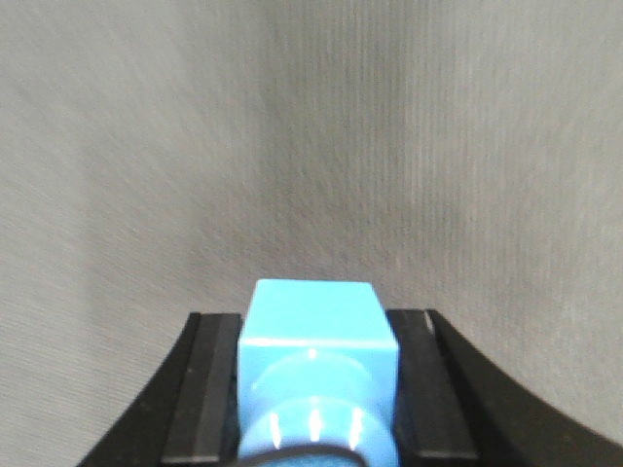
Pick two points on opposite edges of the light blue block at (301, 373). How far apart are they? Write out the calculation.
Physical size ≈ 3.0 cm
Opposite edges: (238, 373), (398, 373)
Size in the image = 398 - 238 = 160 px
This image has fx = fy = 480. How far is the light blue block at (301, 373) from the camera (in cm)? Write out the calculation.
Distance = focal length * physical size / size in the image = 480 * 3.0 / 160 = 9.0 cm
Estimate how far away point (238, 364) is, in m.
0.089
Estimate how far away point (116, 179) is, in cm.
17.2
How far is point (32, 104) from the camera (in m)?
0.171
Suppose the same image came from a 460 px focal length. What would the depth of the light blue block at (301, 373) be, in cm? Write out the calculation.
Distance = focal length * physical size / size in the image = 460 * 3.0 / 160 = 8.6 cm
